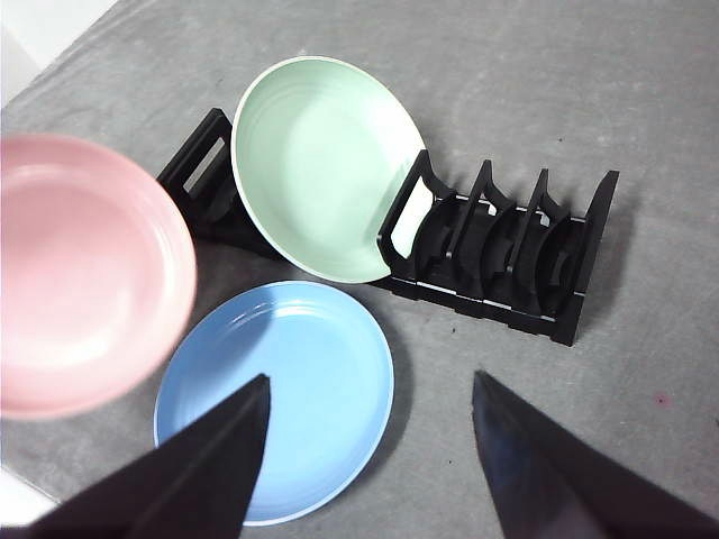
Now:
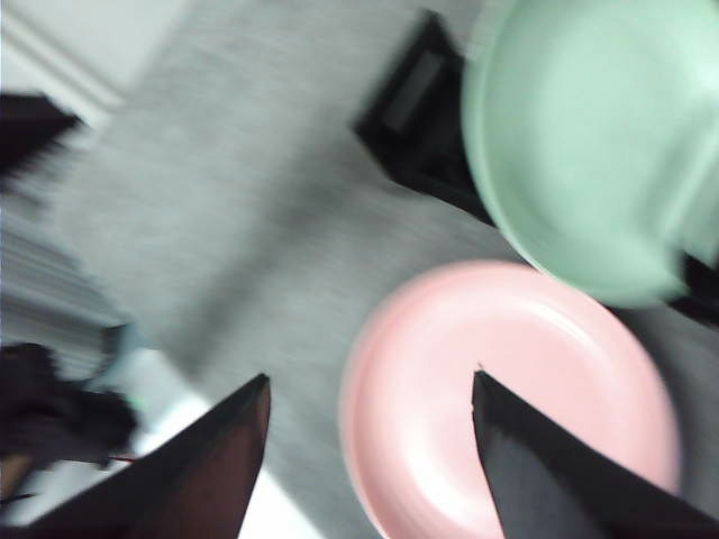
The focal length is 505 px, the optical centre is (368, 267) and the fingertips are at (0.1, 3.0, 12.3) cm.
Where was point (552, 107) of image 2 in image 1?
[297, 160]
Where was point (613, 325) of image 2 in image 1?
[356, 306]
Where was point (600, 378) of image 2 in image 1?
[352, 348]
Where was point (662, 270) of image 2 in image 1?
[380, 264]
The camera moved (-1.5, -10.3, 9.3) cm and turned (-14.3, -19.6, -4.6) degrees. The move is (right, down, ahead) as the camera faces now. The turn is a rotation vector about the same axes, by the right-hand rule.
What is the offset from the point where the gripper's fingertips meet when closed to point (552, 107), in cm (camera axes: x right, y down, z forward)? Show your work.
In image 1: (297, 160)
Lens distortion: small
Without the rotation = (297, 160) rotated by (14.3, 19.6, 4.6) degrees = (489, 15)
Disparity in y = 15 - 107 = -92 px
Pixels from centre = 15 - 267 = -252 px
Depth = (focal length × move down - pixels from centre × move ahead) / disparity = (505 × (-10.3) - (-252) × 9.3) / (-92) = (-5201.5 - (-2343.6)) / (-92) = -2857.9 / (-92) = 31.1 cm
Right of the camera = (x - centre x) × depth / focal length = (552 - 368) × 31.1 / 505 = 11.3 cm
Down from the camera = (y - centre y) × depth / focal length = (107 - 267) × 31.1 / 505 = -9.9 cm
Offset = (right, down, depth) - fingertips = (11.3, -9.9, 31.1) - (0.1, 3.0, 12.3) = (11.2, -12.9, 18.8) cm
Would closing now pinch that exact spot? no
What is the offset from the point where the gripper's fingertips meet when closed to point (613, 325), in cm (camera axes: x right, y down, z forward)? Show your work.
In image 1: (356, 306)
Lens distortion: small
Without the rotation = (356, 306) rotated by (14.3, 19.6, 4.6) degrees = (538, 183)
Disparity in y = 183 - 325 = -142 px
Pixels from centre = 183 - 267 = -84 px
Depth = (focal length × move down - pixels from centre × move ahead) / disparity = (505 × (-10.3) - (-84) × 9.3) / (-142) = (-5201.5 - (-781.2)) / (-142) = -4420.3 / (-142) = 31.1 cm
Right of the camera = (x - centre x) × depth / focal length = (613 - 368) × 31.1 / 505 = 15.1 cm
Down from the camera = (y - centre y) × depth / focal length = (325 - 267) × 31.1 / 505 = 3.6 cm
Offset = (right, down, depth) - fingertips = (15.1, 3.6, 31.1) - (0.1, 3.0, 12.3) = (15.0, 0.6, 18.8) cm
Would closing now pinch that exact spot? no
